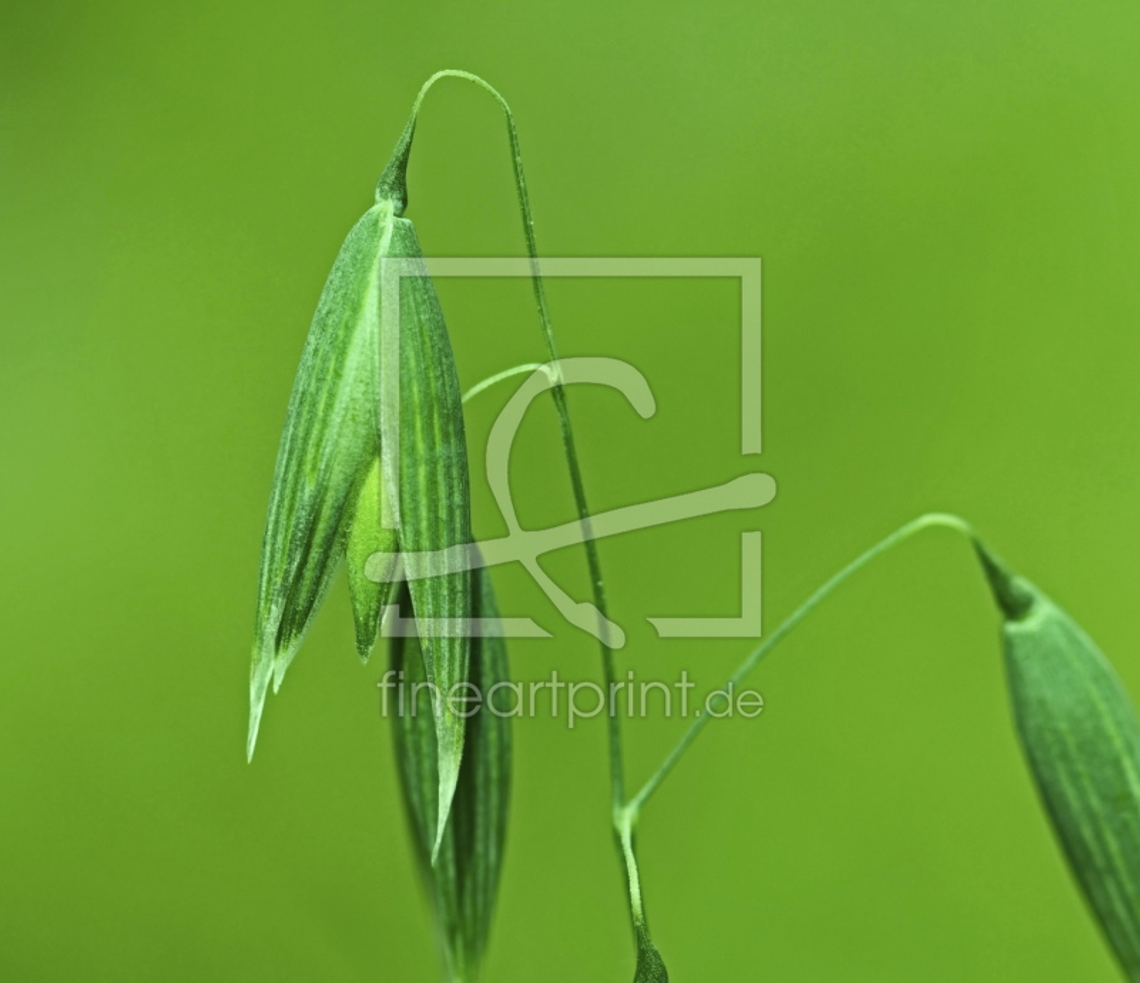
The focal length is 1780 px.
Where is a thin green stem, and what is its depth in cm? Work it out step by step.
Pixel: (788, 630)
Edges: (629, 807), (945, 513)
Apparent size = √((945 - 629)² + (807 - 513)²) = 432 px
Real size ≈ 1.5 cm
Depth = focal length · real size / apparent size = 1780 · 1.5 / 432 = 6.2 cm
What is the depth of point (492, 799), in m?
0.07
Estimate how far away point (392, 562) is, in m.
0.06
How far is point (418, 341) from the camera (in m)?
0.06
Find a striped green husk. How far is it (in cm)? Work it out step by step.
Pixel: (433, 483)
Edges: (403, 218), (442, 829)
Apparent size = √((442 - 403)² + (829 - 218)²) = 612 px
Real size ≈ 2.1 cm
Depth = focal length · real size / apparent size = 1780 · 2.1 / 612 = 6.1 cm
